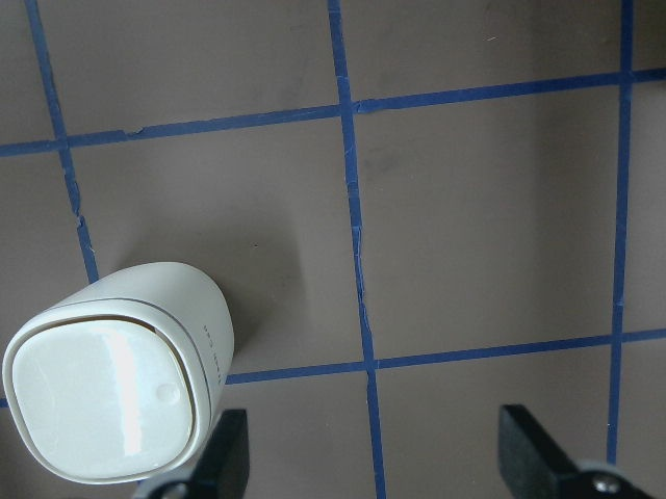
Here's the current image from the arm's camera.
For this image, is the spot at pixel <491, 451> less than 200 mm away from the camera?
A. Yes B. No
B
How far is the spot at pixel <449, 472> from the spot at pixel <255, 428>?
A. 204 mm B. 363 mm
A
Between the spot at pixel <521, 72> and the spot at pixel <41, 169>, how far is it?
A. 1362 mm B. 230 mm C. 752 mm D. 416 mm
D
Depth estimate for the spot at pixel <340, 355>, please.
A. 927 mm B. 461 mm
B
Let me check the distance from the spot at pixel <463, 465> to the spot at pixel <491, 451>.
A. 55 mm B. 93 mm C. 32 mm D. 19 mm
C
Do you think the spot at pixel <463, 465> or the spot at pixel <41, 169> is closer to the camera?
A. the spot at pixel <41, 169> B. the spot at pixel <463, 465>
A
